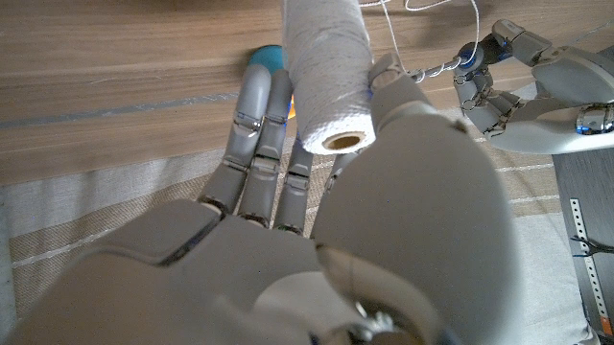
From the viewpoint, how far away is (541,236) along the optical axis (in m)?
0.713

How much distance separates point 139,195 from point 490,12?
27.41 inches

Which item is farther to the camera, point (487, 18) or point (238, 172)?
point (487, 18)

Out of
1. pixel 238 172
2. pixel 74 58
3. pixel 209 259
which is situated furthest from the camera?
pixel 74 58

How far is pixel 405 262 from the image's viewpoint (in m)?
0.052

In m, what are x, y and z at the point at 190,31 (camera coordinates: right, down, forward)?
(-0.105, -0.127, 0.199)

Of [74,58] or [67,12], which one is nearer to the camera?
[67,12]

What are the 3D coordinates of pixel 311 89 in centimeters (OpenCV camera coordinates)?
(0.4, -4.2, 10.9)

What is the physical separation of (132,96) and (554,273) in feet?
3.930

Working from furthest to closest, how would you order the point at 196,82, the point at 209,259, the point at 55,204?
the point at 55,204
the point at 196,82
the point at 209,259

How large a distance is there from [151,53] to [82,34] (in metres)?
0.047

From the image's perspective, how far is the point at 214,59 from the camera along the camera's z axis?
0.791 ft

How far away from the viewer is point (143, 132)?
36.1cm

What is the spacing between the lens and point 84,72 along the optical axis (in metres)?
0.215

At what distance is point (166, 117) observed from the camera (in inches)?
13.16

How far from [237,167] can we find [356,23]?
95 millimetres

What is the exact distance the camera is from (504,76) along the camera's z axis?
53.7 cm

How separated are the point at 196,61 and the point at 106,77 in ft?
0.311

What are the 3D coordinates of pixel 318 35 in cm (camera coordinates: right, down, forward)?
(0.8, -6.9, 11.2)

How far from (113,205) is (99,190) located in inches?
1.72

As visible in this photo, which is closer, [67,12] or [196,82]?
[67,12]

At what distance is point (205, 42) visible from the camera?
215 millimetres

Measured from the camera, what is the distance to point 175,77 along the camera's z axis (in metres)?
0.253
